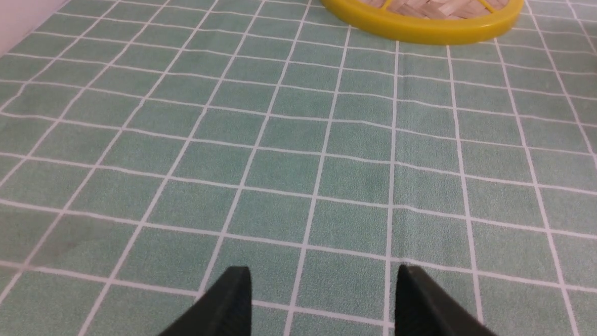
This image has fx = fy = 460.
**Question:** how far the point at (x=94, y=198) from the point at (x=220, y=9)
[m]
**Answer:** 0.271 m

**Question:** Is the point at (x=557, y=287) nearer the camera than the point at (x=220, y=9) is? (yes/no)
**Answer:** yes

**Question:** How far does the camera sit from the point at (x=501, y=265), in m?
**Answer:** 0.254 m

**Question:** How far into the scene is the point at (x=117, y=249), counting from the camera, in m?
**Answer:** 0.258 m

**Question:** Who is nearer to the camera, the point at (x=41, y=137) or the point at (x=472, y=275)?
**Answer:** the point at (x=472, y=275)

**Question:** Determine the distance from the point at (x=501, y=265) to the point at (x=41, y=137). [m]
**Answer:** 0.312 m

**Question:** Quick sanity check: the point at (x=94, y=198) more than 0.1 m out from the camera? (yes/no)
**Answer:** yes

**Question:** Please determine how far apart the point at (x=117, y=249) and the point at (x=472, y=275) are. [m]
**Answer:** 0.198 m

